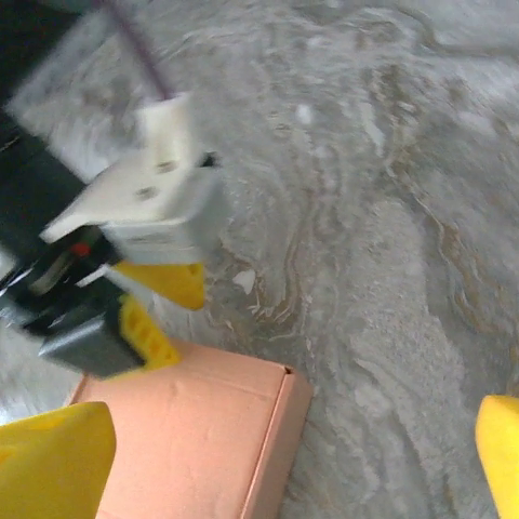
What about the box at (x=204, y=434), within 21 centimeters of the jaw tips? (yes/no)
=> Yes.
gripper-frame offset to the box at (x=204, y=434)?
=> Left 4.9 centimeters, down 11.8 centimeters and forward 10.3 centimeters.
